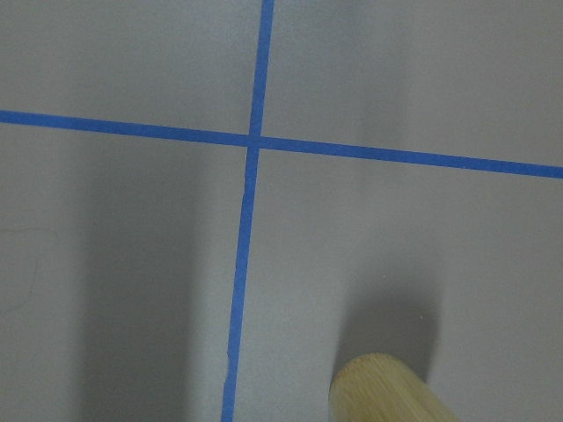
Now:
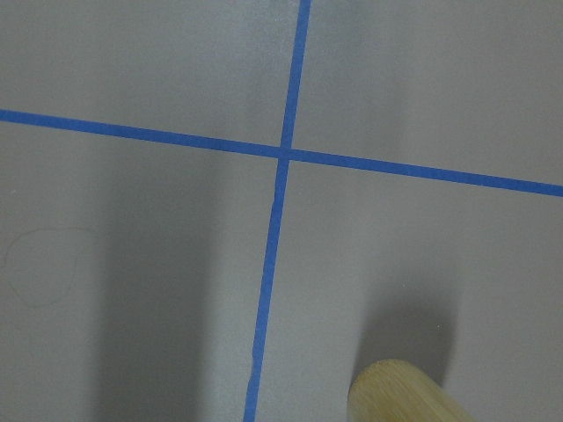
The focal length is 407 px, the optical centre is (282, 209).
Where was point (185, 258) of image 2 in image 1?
[152, 255]
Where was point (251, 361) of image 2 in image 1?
[226, 361]
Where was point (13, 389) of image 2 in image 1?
out of view
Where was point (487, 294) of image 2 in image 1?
[472, 283]
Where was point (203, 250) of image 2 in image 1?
[172, 246]
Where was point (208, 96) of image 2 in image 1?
[170, 82]
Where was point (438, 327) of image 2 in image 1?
[421, 319]
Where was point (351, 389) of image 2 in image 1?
[331, 385]
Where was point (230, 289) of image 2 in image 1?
[201, 287]
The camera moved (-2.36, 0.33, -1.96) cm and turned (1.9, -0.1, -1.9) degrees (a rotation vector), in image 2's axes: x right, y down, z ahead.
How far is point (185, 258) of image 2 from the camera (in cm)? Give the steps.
Same point in image 1: (152, 255)
Lens distortion: small
Without the rotation = (152, 255) rotated by (-1.9, 0.1, 1.9) degrees = (151, 264)
Disparity in x = 151 - 185 = -34 px
Pixels from centre = 151 - 282 = -131 px
Depth = (focal length · move right - pixels from centre · move ahead) / disparity = (407 · (-2.36) - (-131) · (-1.96)) / (-34) = (-960.52 - 256.76) / (-34) = -1217.28 / (-34) = 35.8 cm
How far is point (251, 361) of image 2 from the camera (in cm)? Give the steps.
Same point in image 1: (226, 361)
Lens distortion: small
Without the rotation = (226, 361) rotated by (-1.9, 0.1, 1.9) degrees = (221, 375)
Disparity in x = 221 - 251 = -30 px
Pixels from centre = 221 - 282 = -61 px
Depth = (focal length · move right - pixels from centre · move ahead) / disparity = (407 · (-2.36) - (-61) · (-1.96)) / (-30) = (-960.52 - 119.56) / (-30) = -1080.08 / (-30) = 36.0 cm
